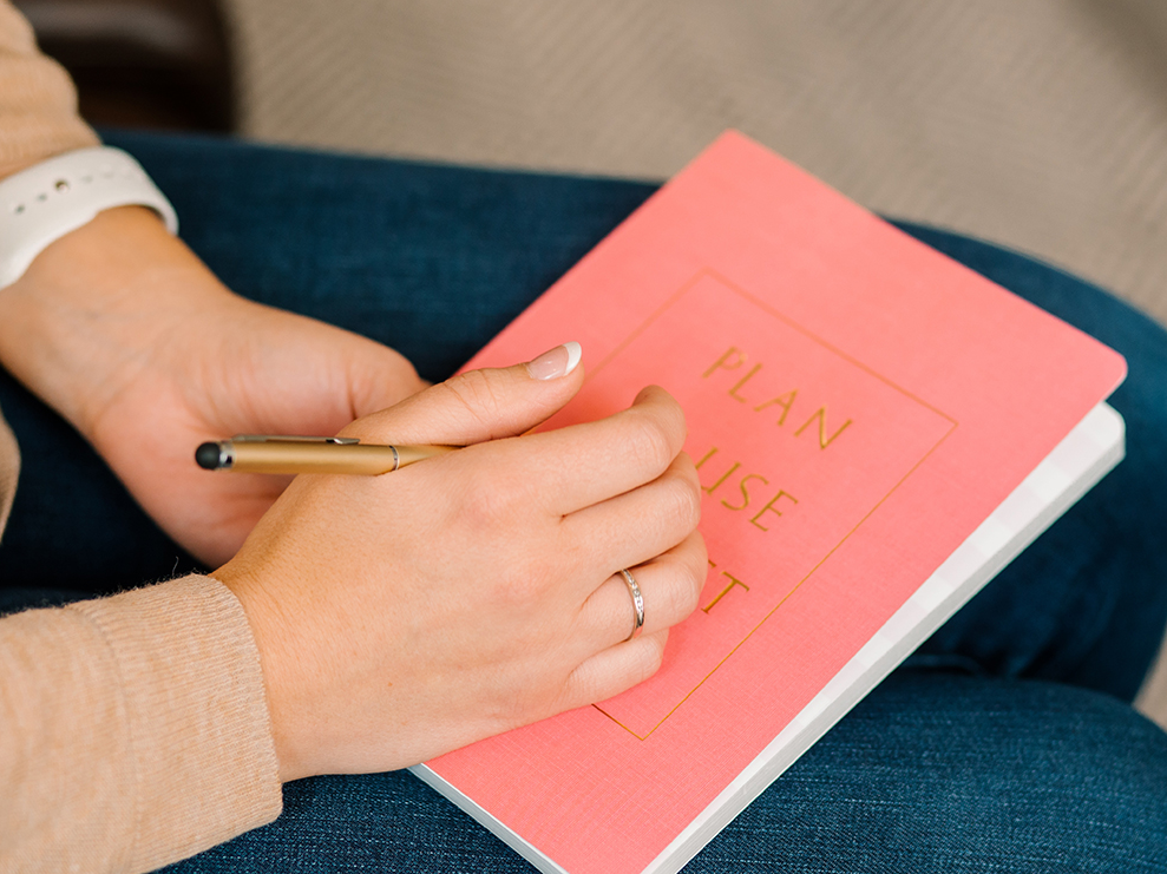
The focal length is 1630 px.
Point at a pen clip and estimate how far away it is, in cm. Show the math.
Pixel: (296, 439)
Edge pixels: (231, 438), (360, 441)
Span in pixels = √((360 - 231)² + (441 - 438)²) = 129 px
True span ≈ 3.5 cm
Depth = focal length × true span / span in pixels = 1630 × 3.5 / 129 = 44.2 cm
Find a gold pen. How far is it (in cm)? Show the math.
Pixel: (307, 457)
Edge pixels: (196, 453), (459, 447)
Span in pixels = √((459 - 196)² + (453 - 447)²) = 263 px
True span ≈ 7.1 cm
Depth = focal length × true span / span in pixels = 1630 × 7.1 / 263 = 44.0 cm
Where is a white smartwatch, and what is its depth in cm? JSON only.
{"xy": [38, 217], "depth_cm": 55.8}
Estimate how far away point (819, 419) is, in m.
0.532
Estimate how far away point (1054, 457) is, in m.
0.530
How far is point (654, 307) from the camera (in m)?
0.561
